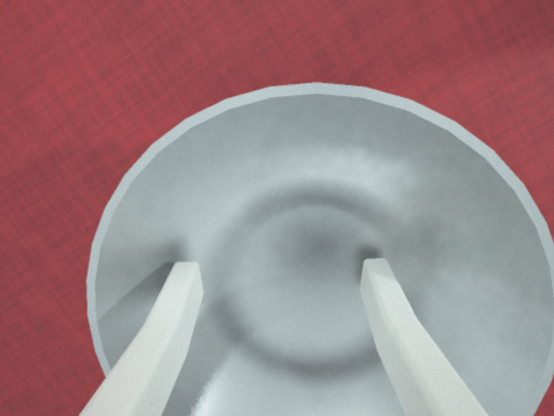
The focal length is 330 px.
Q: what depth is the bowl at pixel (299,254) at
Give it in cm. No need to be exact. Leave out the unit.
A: 14
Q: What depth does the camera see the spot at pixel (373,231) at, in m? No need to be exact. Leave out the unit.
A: 0.14
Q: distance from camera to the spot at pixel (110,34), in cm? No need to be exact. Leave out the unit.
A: 14
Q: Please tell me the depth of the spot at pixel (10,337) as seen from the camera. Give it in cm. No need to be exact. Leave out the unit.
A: 18
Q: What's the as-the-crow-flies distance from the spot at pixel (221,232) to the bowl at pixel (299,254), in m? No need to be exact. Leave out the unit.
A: 0.03
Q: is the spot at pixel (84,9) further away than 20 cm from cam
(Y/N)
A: N
